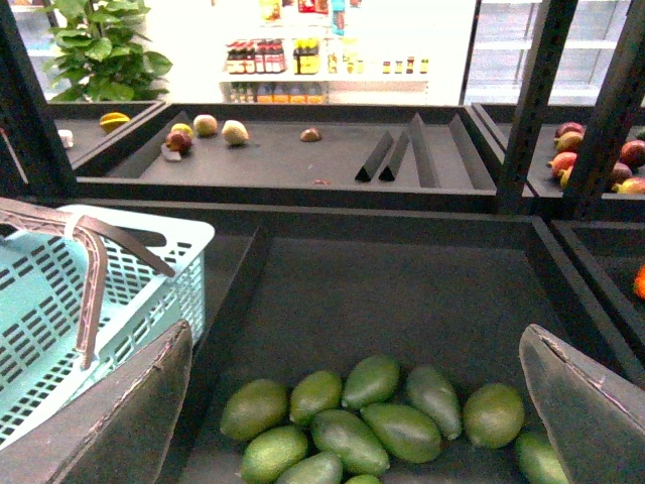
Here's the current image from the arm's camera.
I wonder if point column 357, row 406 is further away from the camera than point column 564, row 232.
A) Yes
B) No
B
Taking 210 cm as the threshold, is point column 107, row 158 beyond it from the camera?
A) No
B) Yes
A
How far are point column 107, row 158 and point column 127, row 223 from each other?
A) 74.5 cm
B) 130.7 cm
A
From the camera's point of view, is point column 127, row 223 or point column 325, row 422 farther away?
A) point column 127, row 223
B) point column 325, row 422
A
